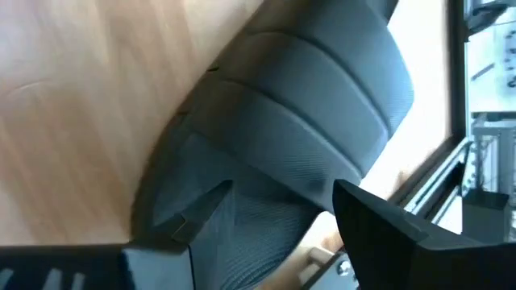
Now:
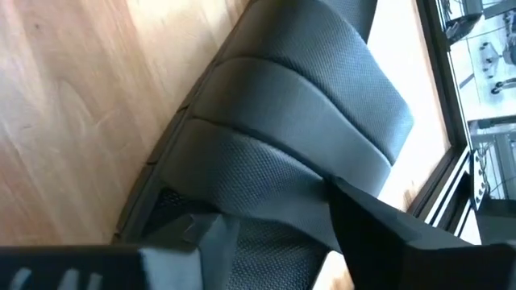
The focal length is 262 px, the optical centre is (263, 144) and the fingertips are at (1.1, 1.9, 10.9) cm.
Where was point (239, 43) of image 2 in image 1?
[269, 19]
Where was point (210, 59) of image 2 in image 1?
[240, 28]
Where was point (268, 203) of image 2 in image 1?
[274, 162]
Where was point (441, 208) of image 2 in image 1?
[429, 191]
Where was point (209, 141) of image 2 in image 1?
[236, 102]
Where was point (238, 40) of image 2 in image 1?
[269, 16]
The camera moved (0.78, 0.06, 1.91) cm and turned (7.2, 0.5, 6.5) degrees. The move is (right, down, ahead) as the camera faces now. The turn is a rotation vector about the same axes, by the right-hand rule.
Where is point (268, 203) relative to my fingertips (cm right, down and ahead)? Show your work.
Match in image 1: (274, 162)
Lens distortion: small
Corrected for the turn = (274, 162) rotated by (-7.2, -0.5, -6.5) degrees = (276, 194)
Parallax in y = 194 - 203 = -9 px, too small to triangulate
Depth by eye: about 9.8 cm
Right of the camera = (x - centre x) * depth / focal length = (268 - 263) * 9.8 / 262 = 0.2 cm
Down from the camera = (y - centre y) * depth / focal length = (203 - 144) * 9.8 / 262 = 2.2 cm
From the fingertips = (right, down, depth) - fingertips = (0.2, 2.2, 9.8) - (1.1, 1.9, 10.9) = (-0.9, 0.3, -1.1) cm
Is that point where the fingertips would close? yes
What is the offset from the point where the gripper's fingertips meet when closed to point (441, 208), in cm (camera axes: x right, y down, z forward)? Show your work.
Match in image 1: (429, 191)
Lens distortion: small
Corrected for the turn = (429, 191) rotated by (-7.2, -0.5, -6.5) degrees = (436, 206)
Parallax in x = 436 - 441 = -5 px, too small to triangulate
Depth by eye: about 28.6 cm
Right of the camera: about 19.7 cm
Down from the camera: about 7.0 cm
From the fingertips = (right, down, depth) - fingertips = (19.7, 7.0, 28.6) - (1.1, 1.9, 10.9) = (18.6, 5.1, 17.7) cm
Is that point where the fingertips would close? no
